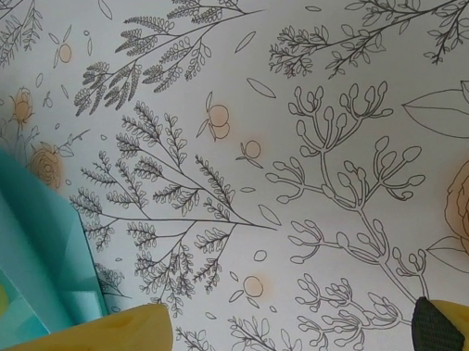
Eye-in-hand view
Distance, please: fingertips to the teal paper at pixel [39, 244]. In cm, please. -> 18.3 centimeters
